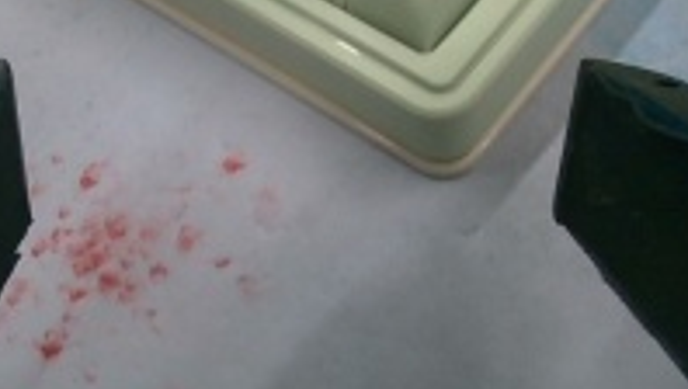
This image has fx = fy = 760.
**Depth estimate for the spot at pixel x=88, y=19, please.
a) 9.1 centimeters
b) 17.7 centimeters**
b) 17.7 centimeters

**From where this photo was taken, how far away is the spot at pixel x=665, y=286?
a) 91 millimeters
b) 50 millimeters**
a) 91 millimeters

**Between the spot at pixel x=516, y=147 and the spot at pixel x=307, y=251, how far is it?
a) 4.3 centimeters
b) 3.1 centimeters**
a) 4.3 centimeters

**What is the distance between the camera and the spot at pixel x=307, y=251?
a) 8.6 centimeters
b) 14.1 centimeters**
b) 14.1 centimeters

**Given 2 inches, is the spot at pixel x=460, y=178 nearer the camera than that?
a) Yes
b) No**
b) No

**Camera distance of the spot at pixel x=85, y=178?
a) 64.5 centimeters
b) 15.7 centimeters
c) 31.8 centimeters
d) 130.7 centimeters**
b) 15.7 centimeters

